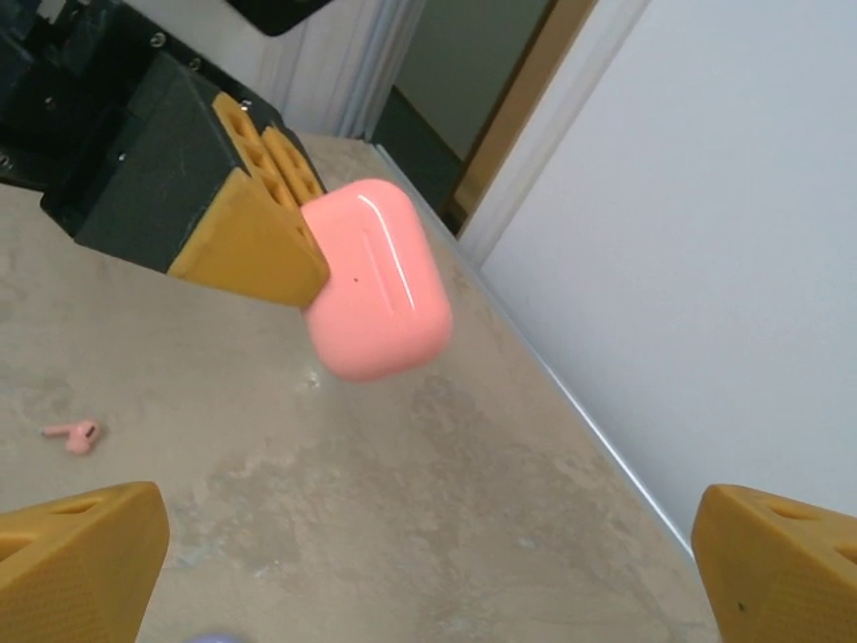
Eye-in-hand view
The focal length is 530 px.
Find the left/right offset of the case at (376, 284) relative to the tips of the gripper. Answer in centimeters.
left: 1.6 cm
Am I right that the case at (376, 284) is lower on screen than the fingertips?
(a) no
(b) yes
(a)
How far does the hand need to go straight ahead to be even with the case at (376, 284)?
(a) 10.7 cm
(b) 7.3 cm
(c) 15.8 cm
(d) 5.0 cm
(b)
